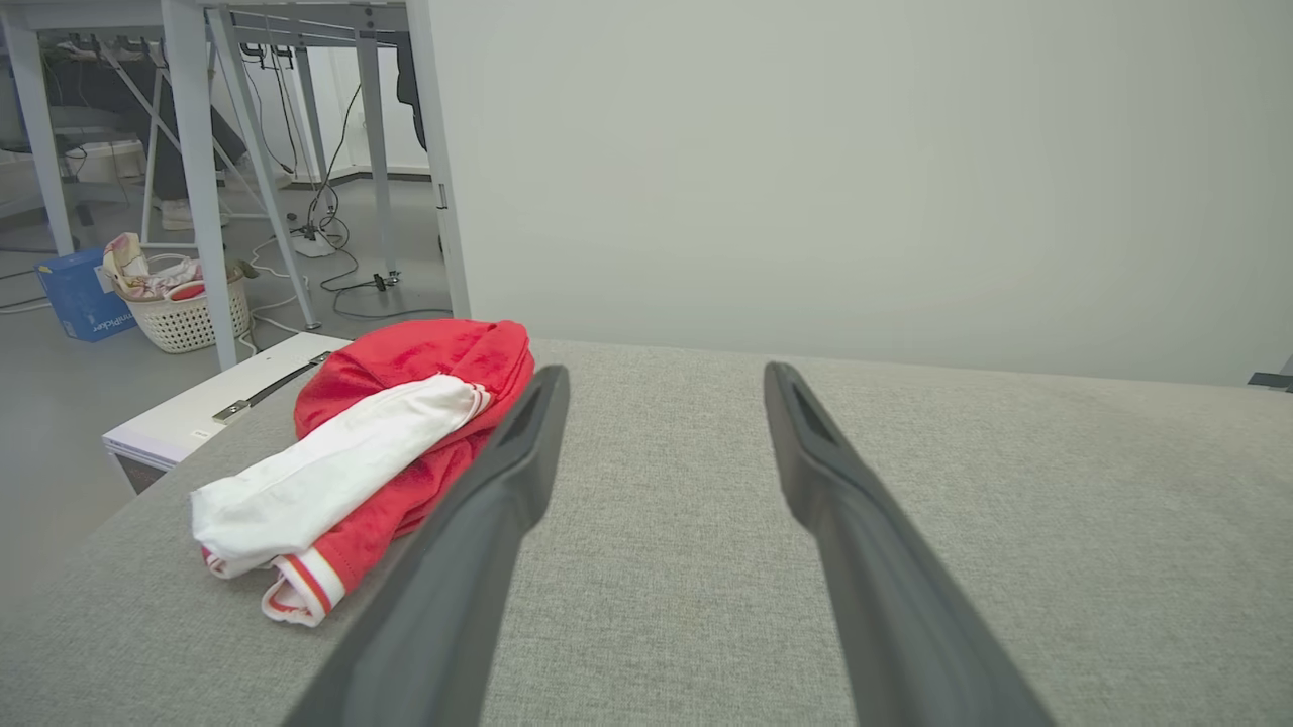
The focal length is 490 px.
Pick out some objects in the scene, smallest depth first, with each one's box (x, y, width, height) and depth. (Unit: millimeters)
- red and white jacket: [193, 319, 341, 307]; 248 mm
- white box: [103, 333, 249, 160]; 605 mm
- white laundry basket: [117, 253, 134, 100]; 1098 mm

